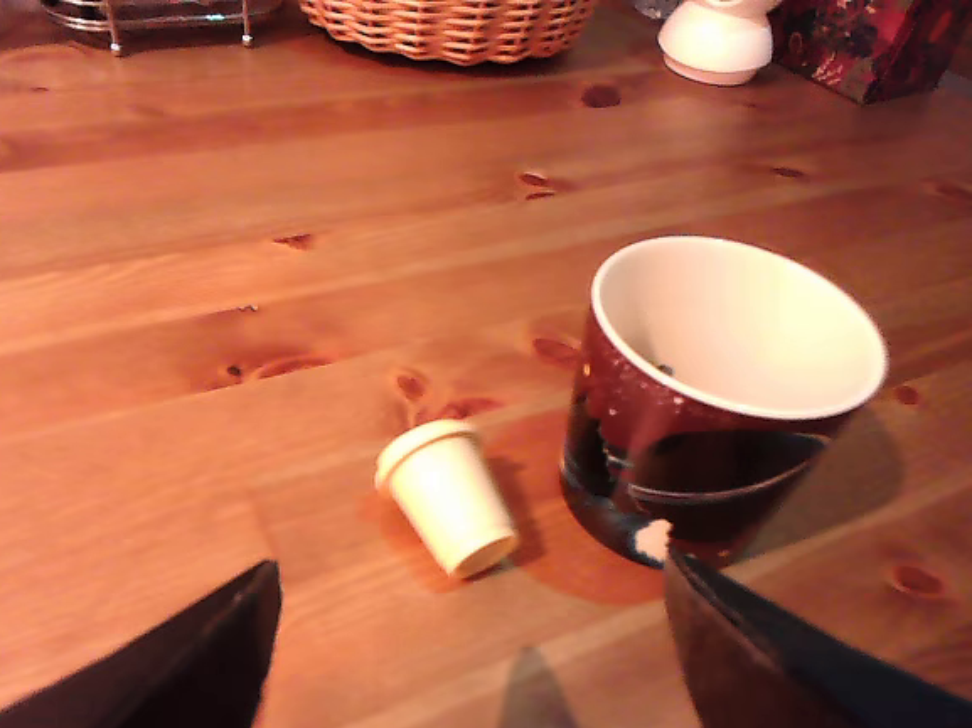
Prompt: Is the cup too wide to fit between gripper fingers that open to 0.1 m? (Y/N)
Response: N

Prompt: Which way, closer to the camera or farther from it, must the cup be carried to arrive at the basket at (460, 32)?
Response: farther

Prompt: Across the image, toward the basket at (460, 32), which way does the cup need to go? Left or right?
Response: left

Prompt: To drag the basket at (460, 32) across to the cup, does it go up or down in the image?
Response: down

